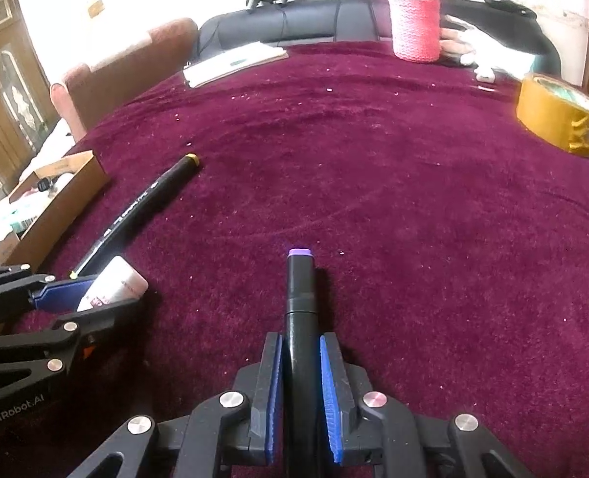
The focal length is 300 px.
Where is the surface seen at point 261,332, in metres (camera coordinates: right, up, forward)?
(-0.016, -0.044, 0.138)

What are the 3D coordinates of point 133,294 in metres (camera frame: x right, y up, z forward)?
(-0.091, -0.030, 0.151)

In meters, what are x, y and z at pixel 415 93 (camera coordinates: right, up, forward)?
(0.140, 0.174, 0.303)

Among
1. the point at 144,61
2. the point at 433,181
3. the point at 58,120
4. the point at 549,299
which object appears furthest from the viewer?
the point at 58,120

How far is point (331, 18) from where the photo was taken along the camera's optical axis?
44.03 inches

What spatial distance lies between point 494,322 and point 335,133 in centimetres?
20.2

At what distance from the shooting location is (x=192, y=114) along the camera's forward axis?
0.369 metres

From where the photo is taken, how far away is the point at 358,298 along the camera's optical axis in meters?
0.141

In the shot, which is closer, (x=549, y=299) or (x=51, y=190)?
(x=549, y=299)

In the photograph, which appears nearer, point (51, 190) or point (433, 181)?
point (433, 181)

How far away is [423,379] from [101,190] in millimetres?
338

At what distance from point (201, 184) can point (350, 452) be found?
0.727ft

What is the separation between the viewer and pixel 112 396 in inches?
4.81

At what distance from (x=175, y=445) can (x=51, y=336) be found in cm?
8.7

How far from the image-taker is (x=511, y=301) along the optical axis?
12.2 centimetres

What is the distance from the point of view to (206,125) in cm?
32.6

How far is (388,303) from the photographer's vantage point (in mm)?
137

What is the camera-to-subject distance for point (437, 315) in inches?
5.01

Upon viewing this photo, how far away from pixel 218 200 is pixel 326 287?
11.1 cm

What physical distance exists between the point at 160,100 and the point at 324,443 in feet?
1.851

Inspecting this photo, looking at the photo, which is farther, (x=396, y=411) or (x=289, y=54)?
(x=289, y=54)

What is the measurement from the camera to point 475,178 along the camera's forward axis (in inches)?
7.40

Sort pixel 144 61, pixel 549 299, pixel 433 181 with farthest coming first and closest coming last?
pixel 144 61 → pixel 433 181 → pixel 549 299
